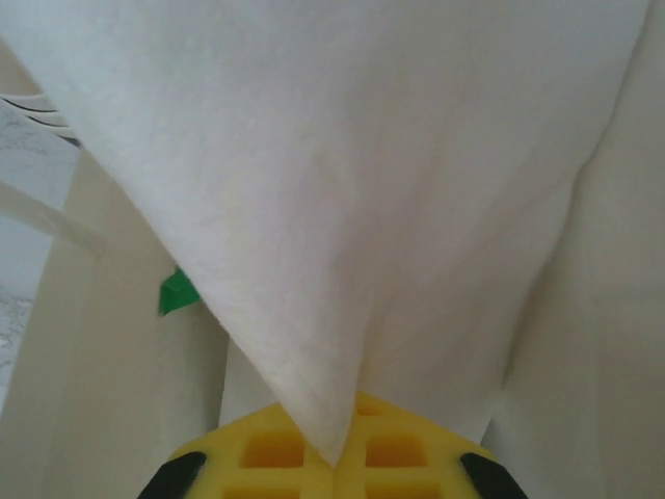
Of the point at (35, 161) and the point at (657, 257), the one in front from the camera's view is the point at (657, 257).
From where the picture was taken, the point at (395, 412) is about 8 cm away.
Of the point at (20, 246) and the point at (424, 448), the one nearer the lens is the point at (424, 448).
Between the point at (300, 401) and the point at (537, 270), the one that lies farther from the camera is the point at (537, 270).
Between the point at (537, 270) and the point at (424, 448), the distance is 11 cm.
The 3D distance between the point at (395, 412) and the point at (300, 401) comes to 2 cm.
